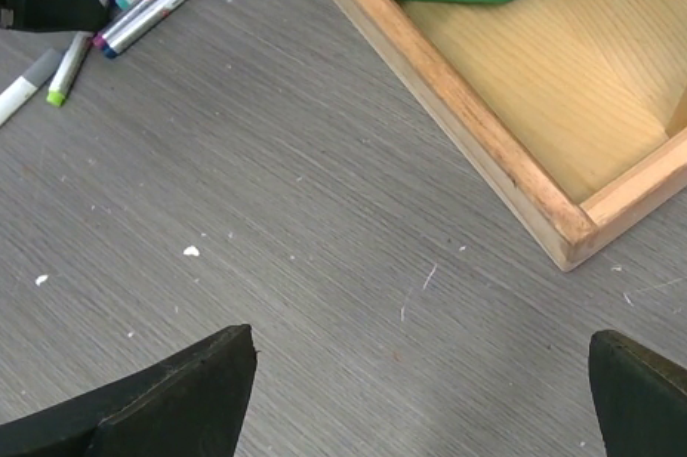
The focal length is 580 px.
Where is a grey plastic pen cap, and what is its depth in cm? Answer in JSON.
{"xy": [42, 71], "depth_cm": 41.5}
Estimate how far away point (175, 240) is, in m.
0.368
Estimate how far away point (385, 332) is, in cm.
33.2
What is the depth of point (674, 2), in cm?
34.8
